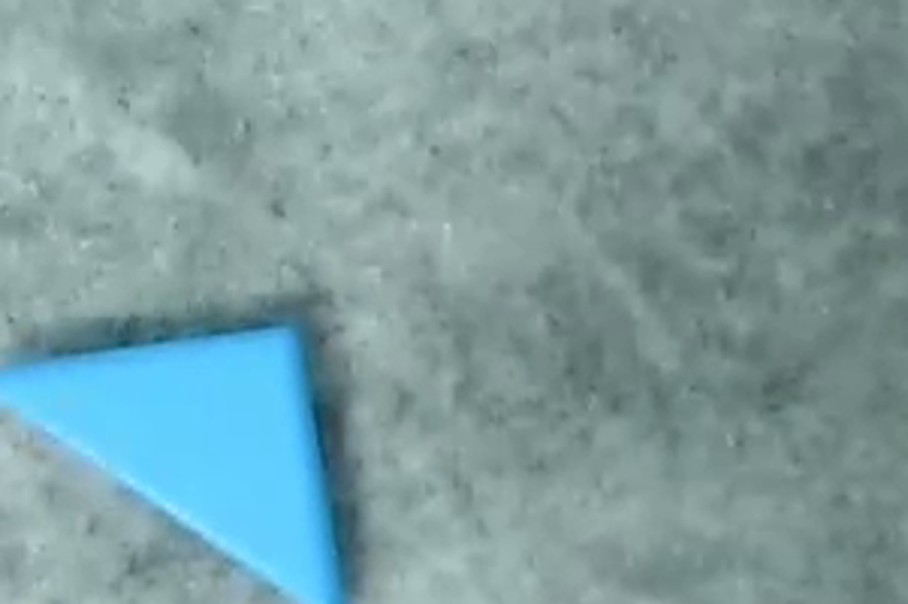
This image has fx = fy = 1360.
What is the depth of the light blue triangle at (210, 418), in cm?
14.4
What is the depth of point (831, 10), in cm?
14.1
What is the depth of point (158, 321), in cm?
14.8
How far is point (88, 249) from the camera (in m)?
0.15
